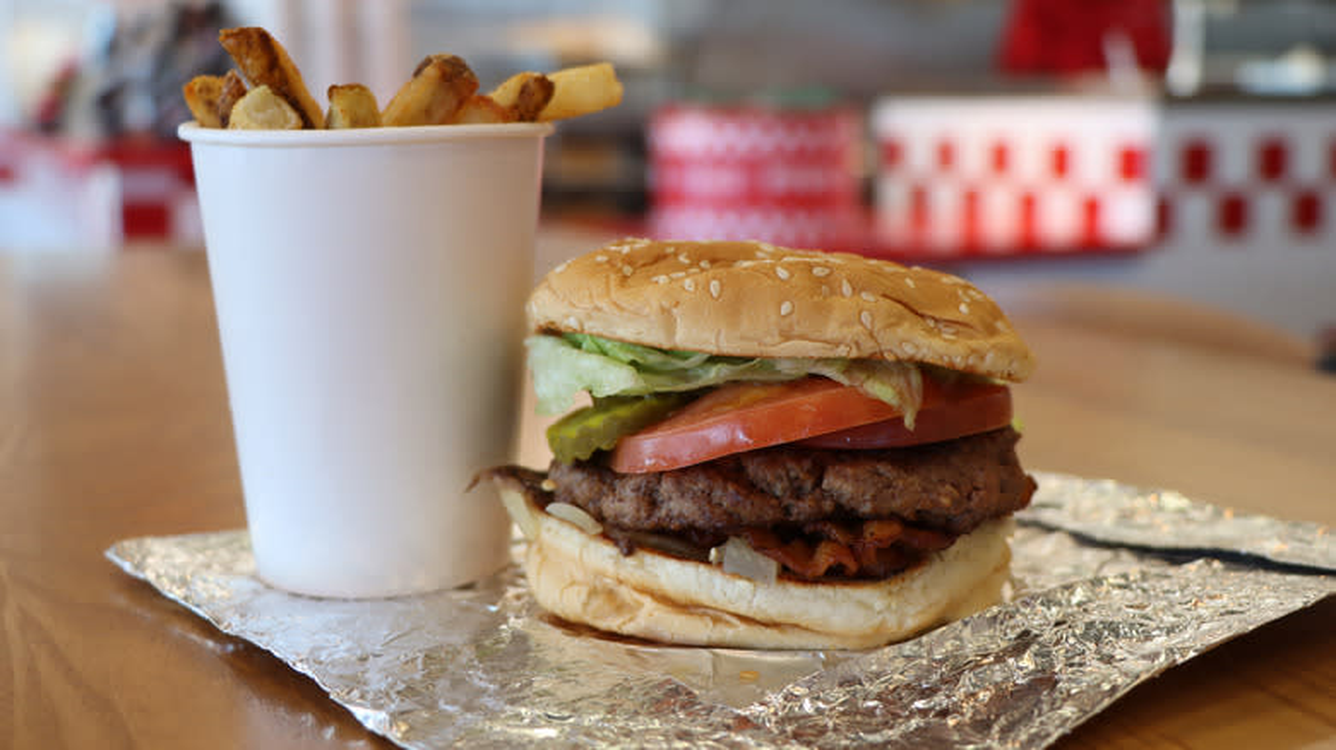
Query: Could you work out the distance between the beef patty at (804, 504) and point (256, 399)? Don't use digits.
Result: twelve centimetres
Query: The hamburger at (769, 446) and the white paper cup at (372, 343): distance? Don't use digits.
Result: nine centimetres
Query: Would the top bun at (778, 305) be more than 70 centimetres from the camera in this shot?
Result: no
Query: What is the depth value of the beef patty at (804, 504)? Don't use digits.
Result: forty-two centimetres
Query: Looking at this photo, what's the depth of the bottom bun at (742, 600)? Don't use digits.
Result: forty-one centimetres
